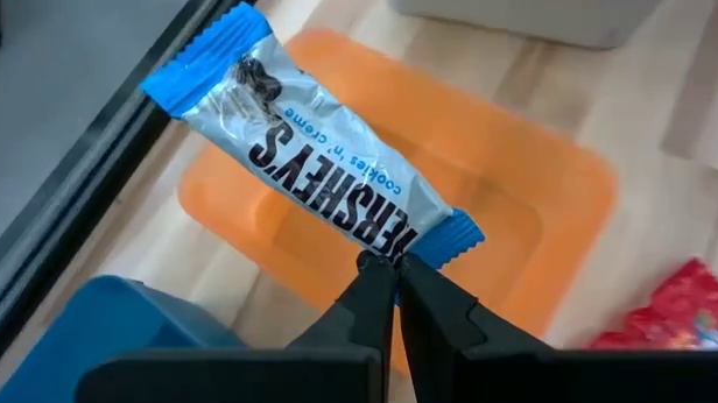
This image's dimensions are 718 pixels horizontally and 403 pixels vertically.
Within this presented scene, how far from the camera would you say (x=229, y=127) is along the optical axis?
8.9 cm

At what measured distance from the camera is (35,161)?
141.3 cm

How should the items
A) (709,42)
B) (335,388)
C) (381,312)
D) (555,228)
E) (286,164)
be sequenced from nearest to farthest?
(335,388), (381,312), (286,164), (555,228), (709,42)

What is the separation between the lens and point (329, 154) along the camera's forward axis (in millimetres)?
95

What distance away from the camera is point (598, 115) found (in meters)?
0.239

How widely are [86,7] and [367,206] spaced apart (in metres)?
2.112

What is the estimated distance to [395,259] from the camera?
10.2 centimetres

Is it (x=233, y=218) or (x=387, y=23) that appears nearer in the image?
(x=233, y=218)

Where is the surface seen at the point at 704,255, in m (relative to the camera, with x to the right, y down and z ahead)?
(0.190, 0.030, 0.204)

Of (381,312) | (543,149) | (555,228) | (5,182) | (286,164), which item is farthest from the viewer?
(5,182)

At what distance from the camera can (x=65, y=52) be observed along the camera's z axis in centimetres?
156.8

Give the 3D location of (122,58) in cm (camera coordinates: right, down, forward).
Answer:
(-94.4, -57.1, 150.4)

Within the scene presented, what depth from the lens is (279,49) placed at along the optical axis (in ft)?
0.298

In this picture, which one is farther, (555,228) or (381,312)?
(555,228)

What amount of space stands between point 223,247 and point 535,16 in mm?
256

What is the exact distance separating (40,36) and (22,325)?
1.952 meters

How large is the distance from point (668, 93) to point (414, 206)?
0.774ft

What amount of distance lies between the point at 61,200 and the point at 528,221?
317mm

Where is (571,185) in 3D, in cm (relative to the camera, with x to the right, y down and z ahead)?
(10.6, -0.8, 18.6)

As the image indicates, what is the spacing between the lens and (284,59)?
0.091 metres

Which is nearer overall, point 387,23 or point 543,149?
point 543,149

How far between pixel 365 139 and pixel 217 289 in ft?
0.623

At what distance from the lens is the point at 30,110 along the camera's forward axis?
1499 millimetres
